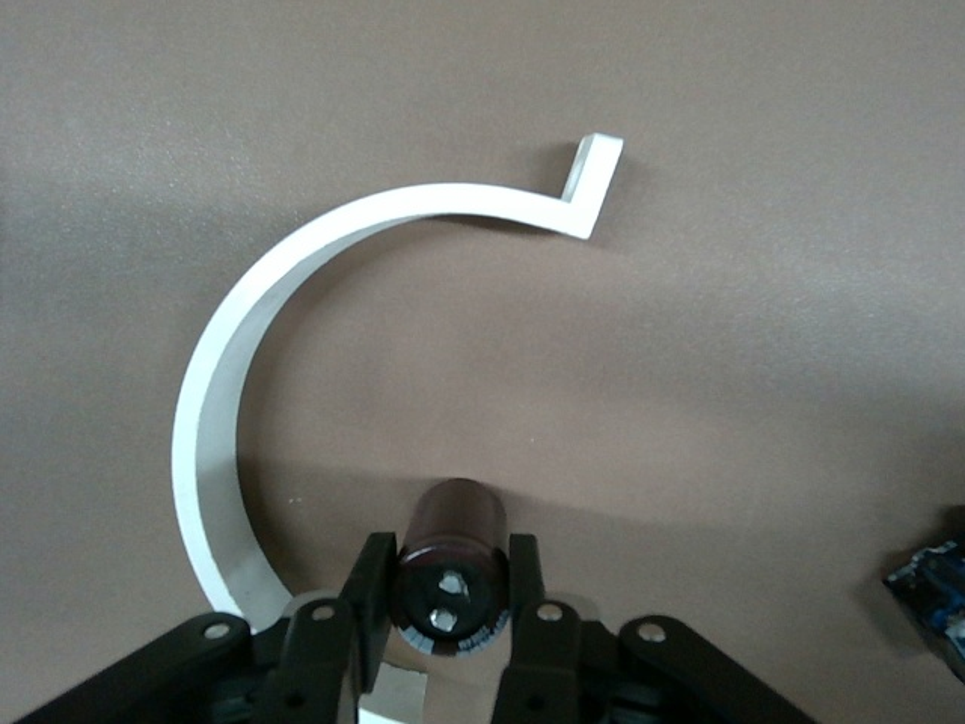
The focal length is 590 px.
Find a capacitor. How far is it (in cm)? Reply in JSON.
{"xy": [450, 592], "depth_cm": 13.8}
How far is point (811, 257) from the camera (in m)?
0.17
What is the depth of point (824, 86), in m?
0.16
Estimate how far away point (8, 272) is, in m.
0.17
